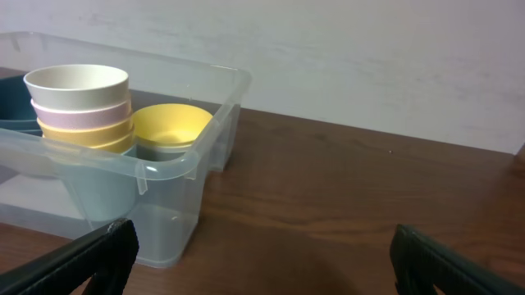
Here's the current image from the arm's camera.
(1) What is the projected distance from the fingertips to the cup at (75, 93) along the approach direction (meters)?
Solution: 0.119
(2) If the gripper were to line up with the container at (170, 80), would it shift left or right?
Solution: left
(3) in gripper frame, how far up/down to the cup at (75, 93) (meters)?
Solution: up by 0.026
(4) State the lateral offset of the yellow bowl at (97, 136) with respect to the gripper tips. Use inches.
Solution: left by 5.3
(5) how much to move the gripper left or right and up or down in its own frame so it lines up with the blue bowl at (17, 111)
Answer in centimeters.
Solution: left by 31.4; down by 2.9
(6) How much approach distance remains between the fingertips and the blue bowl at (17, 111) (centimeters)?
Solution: 25.3
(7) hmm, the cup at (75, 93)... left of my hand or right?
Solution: left
